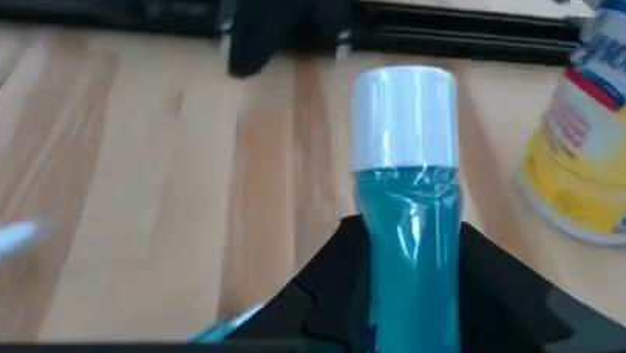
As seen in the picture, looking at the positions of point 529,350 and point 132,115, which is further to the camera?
point 132,115

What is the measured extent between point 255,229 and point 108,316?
0.095 metres

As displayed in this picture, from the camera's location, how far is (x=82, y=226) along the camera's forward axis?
0.320 metres

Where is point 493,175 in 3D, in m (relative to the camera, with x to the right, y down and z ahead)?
(0.144, -0.001, 0.386)

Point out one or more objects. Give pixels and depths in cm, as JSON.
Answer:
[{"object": "white cap", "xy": [404, 115], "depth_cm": 9.3}]

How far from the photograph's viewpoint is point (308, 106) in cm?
42.5

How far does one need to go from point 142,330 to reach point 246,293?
57 millimetres

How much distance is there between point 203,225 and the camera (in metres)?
0.328

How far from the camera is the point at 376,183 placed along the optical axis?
0.305ft

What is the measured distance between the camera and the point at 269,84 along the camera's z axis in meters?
0.440

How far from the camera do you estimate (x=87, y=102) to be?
0.399m

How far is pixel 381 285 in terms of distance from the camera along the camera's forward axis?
90 mm

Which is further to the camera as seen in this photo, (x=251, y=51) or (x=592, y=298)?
(x=592, y=298)

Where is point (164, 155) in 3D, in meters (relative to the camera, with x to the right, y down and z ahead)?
(-0.104, -0.015, 0.368)

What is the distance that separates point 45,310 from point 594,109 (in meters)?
0.332

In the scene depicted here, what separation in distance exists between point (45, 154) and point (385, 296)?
335 millimetres

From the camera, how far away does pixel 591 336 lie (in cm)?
5.8
